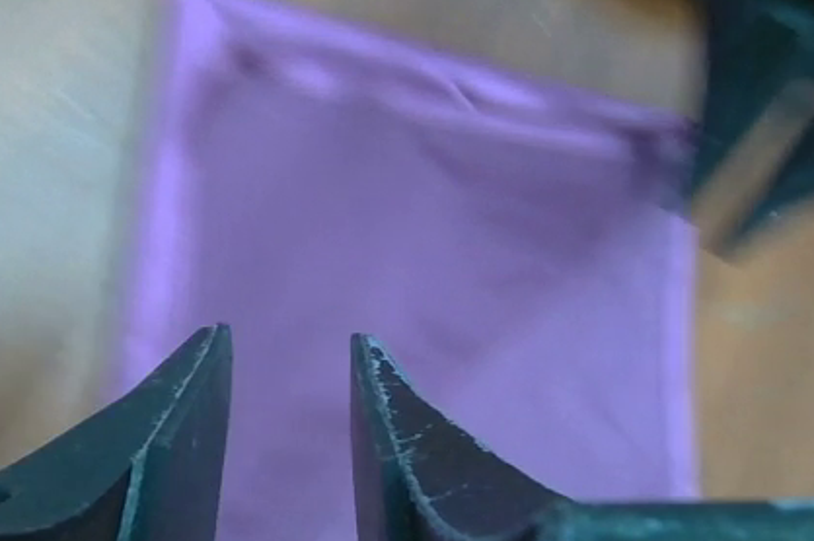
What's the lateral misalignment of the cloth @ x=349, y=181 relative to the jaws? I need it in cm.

right by 1.6 centimetres

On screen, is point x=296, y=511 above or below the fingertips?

below

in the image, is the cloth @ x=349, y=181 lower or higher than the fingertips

higher

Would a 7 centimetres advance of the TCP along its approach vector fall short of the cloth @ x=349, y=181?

yes

